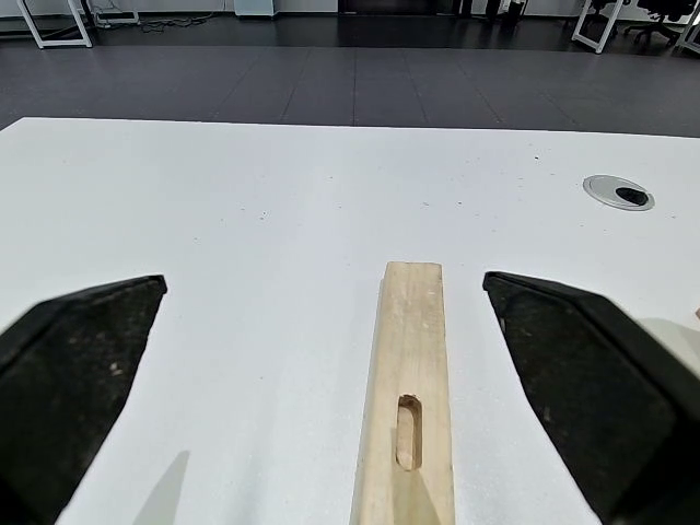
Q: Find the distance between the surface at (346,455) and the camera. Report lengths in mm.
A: Roughly 158 mm from the viewpoint.
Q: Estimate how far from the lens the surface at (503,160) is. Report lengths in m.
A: Approximately 0.377 m.
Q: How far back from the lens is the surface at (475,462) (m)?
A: The depth is 0.156 m.
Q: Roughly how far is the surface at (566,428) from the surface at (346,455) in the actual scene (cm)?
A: Estimated: 11.5 cm.
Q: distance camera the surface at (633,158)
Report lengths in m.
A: 0.384 m.
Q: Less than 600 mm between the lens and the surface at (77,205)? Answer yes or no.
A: yes
